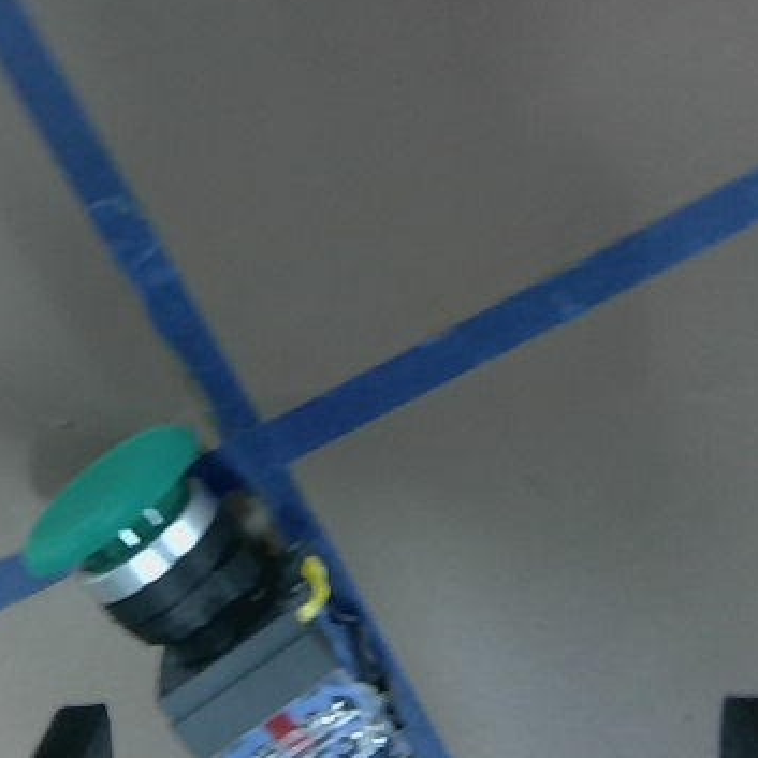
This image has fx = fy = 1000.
Query: Estimate the distance between the camera and the green-capped button at pixel (x=132, y=492).
Result: Approximately 6.8 in.
